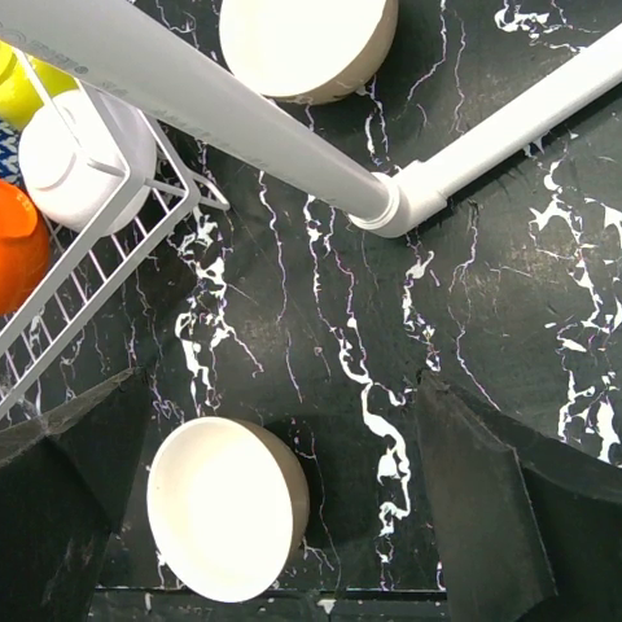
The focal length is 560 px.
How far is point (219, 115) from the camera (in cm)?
18.9
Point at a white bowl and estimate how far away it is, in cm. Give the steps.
Pixel: (305, 46)
Endpoints: (223, 51), (386, 51)
Size in the image = 386 - 223 = 163 px
Actual size ≈ 10.5 cm
Distance = focal length · actual size / size in the image = 560 · 10.5 / 163 = 36.1 cm
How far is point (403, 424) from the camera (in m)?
0.362
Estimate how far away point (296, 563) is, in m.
0.397
